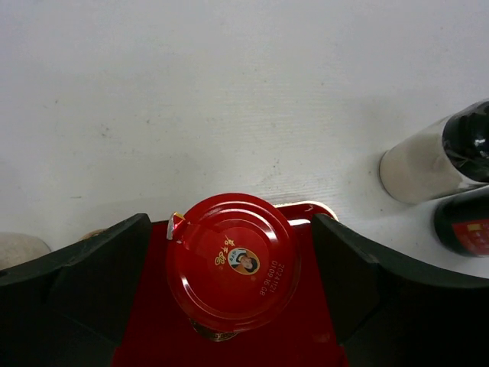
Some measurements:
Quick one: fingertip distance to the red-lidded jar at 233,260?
1.9 cm.

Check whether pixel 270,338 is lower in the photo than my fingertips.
Yes.

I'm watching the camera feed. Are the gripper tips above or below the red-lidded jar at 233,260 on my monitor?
Above.

